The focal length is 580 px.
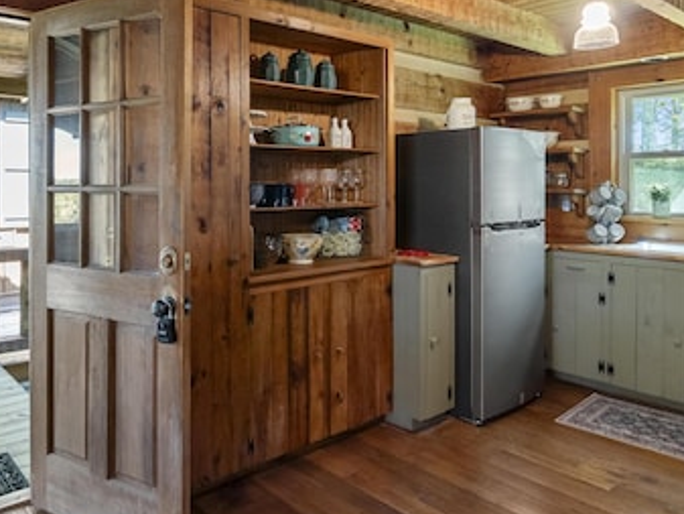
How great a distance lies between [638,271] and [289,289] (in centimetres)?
232

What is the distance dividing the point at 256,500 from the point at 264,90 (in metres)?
1.98

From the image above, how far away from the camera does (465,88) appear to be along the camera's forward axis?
182 inches

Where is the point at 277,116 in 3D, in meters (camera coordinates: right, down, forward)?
(-0.37, -0.79, 3.17)

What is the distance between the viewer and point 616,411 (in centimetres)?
387

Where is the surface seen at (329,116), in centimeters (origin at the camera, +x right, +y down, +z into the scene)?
(-9, -86, 346)

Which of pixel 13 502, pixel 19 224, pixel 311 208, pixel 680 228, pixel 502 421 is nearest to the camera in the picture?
pixel 13 502

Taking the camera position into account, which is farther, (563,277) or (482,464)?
(563,277)

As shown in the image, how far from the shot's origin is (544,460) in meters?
3.18

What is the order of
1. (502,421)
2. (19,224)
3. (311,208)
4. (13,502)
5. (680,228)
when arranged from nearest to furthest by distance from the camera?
(13,502)
(311,208)
(502,421)
(680,228)
(19,224)

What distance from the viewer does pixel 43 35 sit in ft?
6.97

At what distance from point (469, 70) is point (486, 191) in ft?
5.54

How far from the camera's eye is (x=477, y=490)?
9.32 ft

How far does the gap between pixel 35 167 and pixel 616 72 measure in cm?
406

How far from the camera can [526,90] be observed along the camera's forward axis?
4913mm

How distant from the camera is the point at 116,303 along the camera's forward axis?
211 cm

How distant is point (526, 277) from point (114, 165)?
8.65 feet

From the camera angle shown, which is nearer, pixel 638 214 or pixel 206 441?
pixel 206 441

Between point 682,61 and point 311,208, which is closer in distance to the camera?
point 311,208

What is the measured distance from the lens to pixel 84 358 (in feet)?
7.27

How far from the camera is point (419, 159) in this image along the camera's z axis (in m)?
3.58

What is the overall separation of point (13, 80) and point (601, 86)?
4.95 meters

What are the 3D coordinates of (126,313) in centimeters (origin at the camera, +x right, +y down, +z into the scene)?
(-80, 21, 209)
